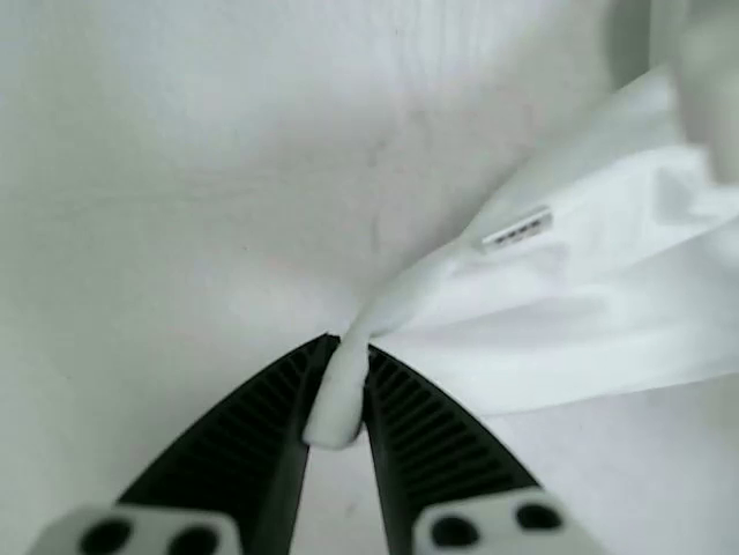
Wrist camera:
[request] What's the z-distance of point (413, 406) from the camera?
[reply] about 10.8 centimetres
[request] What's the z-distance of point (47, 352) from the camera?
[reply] about 25.7 centimetres
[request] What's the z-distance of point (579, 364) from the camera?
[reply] about 18.7 centimetres
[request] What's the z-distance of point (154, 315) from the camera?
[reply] about 24.2 centimetres
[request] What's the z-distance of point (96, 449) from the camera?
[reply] about 26.2 centimetres
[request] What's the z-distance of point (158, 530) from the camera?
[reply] about 7.2 centimetres
